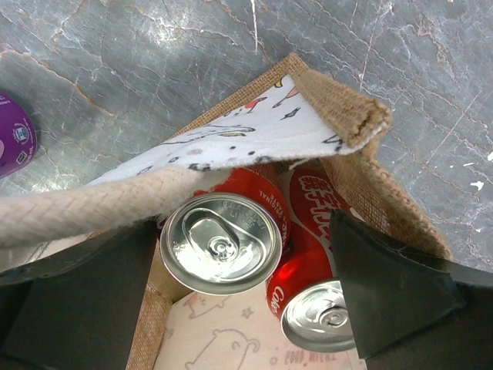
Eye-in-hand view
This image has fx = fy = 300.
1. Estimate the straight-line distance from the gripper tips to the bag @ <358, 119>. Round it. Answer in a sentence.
The bag @ <358, 119> lies roughly 0.09m from the fingertips.
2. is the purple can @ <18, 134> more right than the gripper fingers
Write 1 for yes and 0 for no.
0
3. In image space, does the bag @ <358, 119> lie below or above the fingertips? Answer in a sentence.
In the 2D image, the bag @ <358, 119> is above the fingertips.
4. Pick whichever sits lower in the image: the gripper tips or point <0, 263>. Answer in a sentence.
In the image, point <0, 263> appears lower than the gripper tips.
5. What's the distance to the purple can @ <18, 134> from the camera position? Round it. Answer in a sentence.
The camera is separated from the purple can @ <18, 134> by 0.20m.
